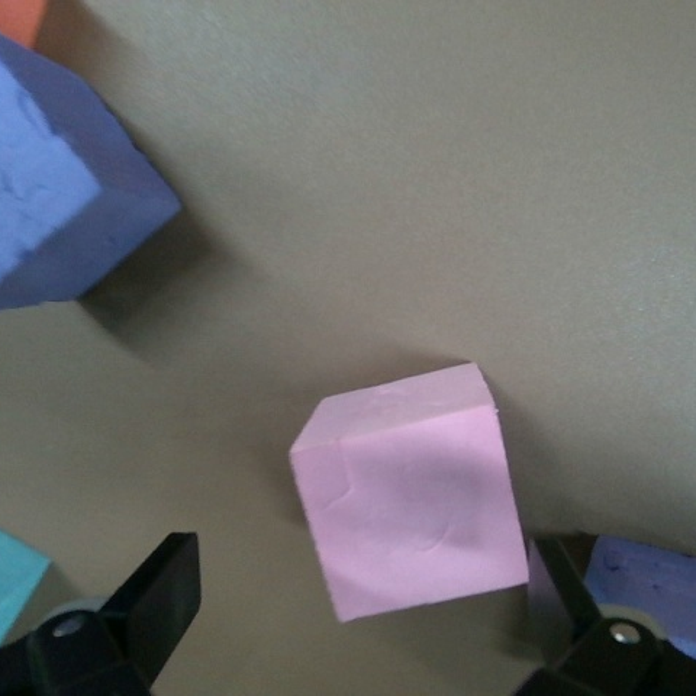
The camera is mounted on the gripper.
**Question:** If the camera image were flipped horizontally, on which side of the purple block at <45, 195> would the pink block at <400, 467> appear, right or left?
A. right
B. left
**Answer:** B.

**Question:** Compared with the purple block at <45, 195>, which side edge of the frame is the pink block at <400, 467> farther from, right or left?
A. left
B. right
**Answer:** A.

